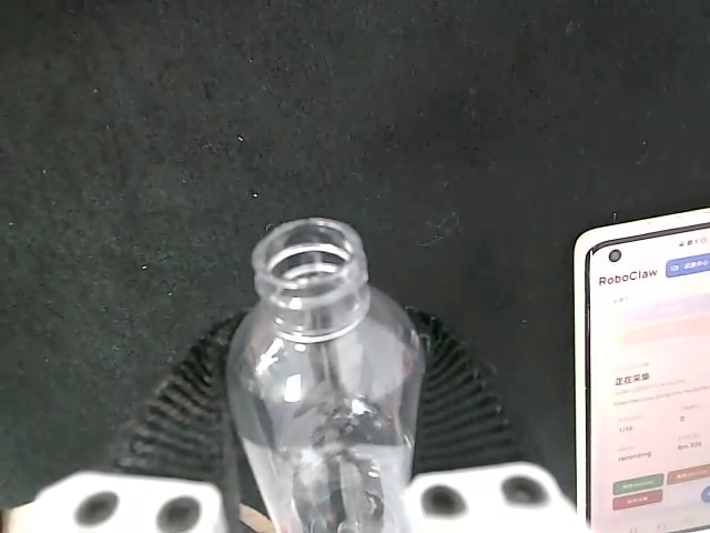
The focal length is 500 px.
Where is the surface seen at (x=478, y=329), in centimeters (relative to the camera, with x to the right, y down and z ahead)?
(5.2, 2.7, 20.4)

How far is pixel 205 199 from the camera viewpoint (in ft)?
0.595

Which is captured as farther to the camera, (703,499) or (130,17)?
(703,499)

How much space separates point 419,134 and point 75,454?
0.618 feet

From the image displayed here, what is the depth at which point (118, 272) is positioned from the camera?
0.187 metres

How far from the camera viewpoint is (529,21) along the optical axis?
6.71 inches

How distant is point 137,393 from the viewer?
0.203 m

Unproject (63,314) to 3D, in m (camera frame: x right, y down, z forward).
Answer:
(-0.108, 0.020, 0.191)

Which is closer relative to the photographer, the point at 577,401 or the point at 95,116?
the point at 95,116

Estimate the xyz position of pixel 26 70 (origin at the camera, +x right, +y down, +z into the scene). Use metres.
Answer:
(-0.106, -0.062, 0.165)

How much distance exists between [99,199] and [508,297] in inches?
6.20

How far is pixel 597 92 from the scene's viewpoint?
179 millimetres

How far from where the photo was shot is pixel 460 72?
174mm

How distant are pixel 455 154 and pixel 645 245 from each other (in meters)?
0.082

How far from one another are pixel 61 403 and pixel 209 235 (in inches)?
3.65

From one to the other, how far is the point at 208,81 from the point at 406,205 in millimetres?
81

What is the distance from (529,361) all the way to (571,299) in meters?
0.031

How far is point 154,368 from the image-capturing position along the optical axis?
200mm

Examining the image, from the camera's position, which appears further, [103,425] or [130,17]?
[103,425]

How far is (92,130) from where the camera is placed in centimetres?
17.2

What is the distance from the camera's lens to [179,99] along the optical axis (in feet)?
0.560
